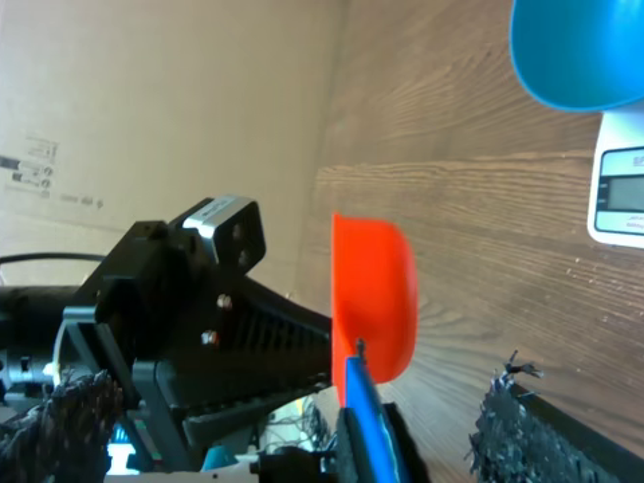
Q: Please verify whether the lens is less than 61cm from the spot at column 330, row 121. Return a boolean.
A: false
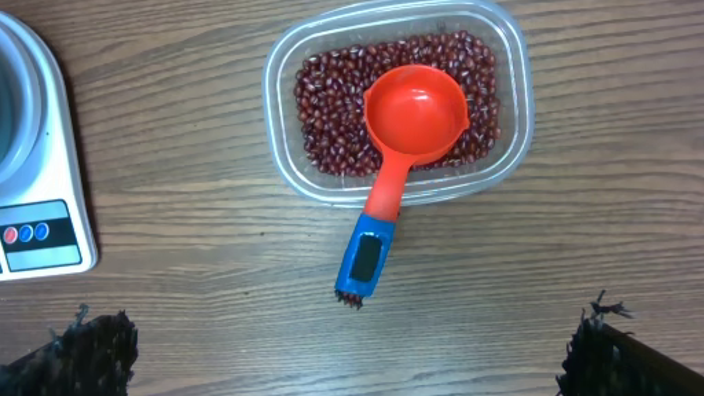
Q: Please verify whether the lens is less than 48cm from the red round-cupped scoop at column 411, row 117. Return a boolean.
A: true
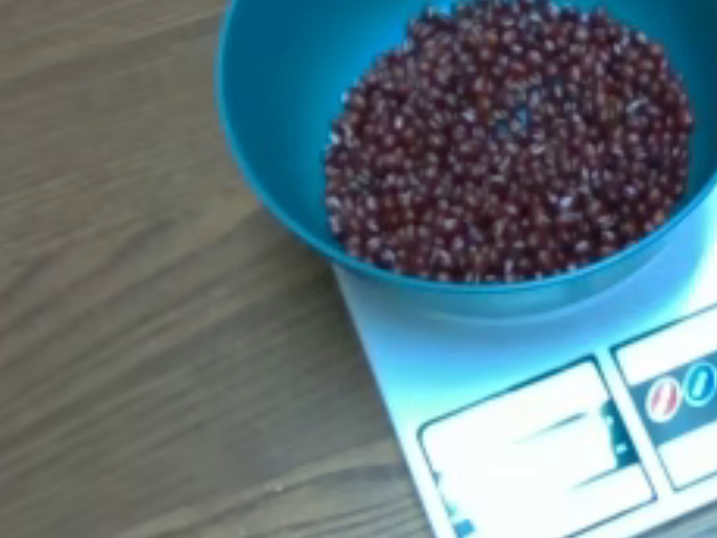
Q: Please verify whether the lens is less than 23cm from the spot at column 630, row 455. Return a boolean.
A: false
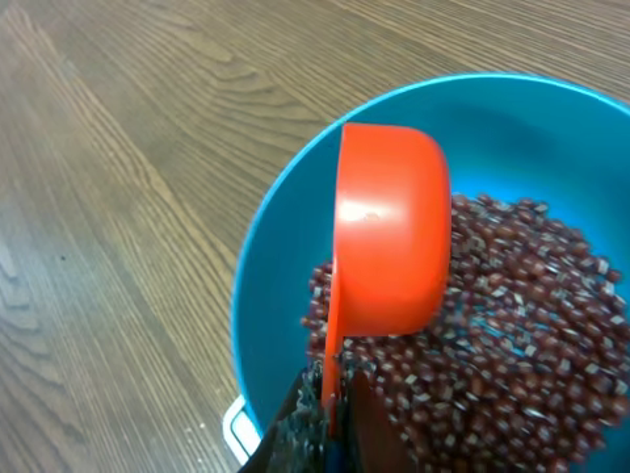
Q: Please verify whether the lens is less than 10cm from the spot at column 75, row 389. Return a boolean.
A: false
